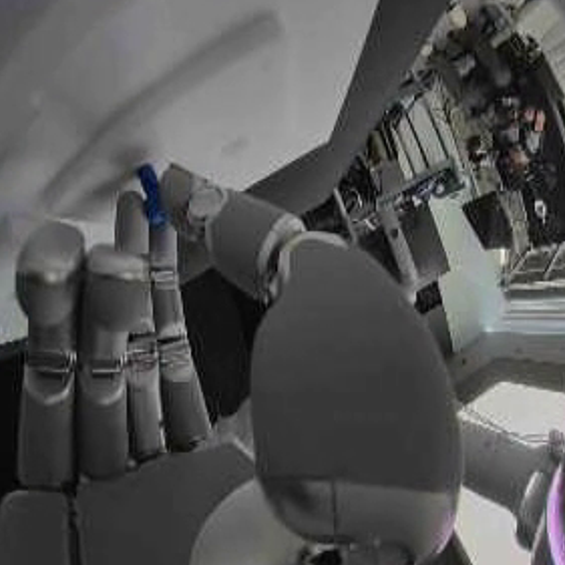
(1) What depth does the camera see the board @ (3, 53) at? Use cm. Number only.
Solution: 3.1
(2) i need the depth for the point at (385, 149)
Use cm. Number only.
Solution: 133.5
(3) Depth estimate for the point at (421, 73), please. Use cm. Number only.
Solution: 203.0
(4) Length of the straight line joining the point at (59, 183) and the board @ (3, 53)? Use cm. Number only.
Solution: 5.9
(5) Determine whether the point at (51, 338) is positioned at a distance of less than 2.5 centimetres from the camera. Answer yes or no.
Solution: No
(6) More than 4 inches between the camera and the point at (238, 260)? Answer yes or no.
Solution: No
